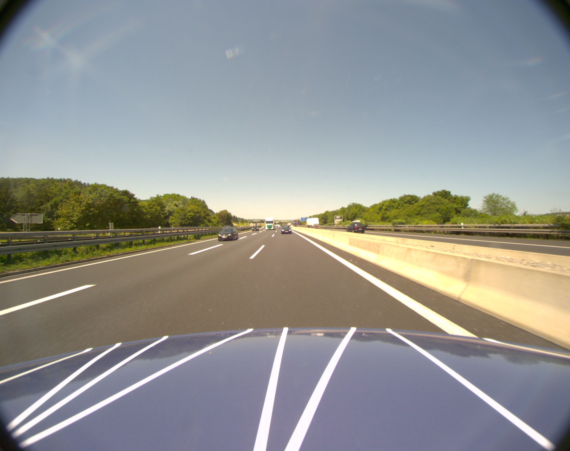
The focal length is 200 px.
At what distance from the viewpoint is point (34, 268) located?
8.56 m

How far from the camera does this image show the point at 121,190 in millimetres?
41261

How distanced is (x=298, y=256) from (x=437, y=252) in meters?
5.80

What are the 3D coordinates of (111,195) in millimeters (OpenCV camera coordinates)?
(-33441, -6089, 38314)

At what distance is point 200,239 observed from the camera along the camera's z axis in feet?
85.3

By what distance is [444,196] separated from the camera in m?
64.9

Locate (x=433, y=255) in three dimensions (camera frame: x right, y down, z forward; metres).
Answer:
(4.63, 0.88, 6.29)

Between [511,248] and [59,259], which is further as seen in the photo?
[511,248]

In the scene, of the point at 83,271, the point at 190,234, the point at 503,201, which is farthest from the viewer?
the point at 503,201

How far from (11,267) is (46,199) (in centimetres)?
10837

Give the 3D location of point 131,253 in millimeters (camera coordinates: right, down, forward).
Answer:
(-10563, 1720, 13635)

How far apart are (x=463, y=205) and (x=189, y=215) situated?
86916 mm

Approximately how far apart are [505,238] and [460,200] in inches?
2231

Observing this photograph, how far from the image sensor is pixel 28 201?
2929 inches

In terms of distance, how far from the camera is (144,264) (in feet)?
31.7

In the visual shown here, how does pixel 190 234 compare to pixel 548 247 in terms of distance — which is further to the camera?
pixel 190 234

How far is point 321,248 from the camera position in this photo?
13234mm

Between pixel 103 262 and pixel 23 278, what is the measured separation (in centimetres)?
298

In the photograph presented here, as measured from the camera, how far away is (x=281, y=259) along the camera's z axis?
31.3ft

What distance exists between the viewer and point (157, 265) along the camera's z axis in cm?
913

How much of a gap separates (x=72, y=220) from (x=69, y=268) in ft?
120

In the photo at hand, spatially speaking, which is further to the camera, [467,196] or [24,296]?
[467,196]

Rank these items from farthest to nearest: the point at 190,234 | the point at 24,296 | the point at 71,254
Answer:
the point at 190,234, the point at 71,254, the point at 24,296
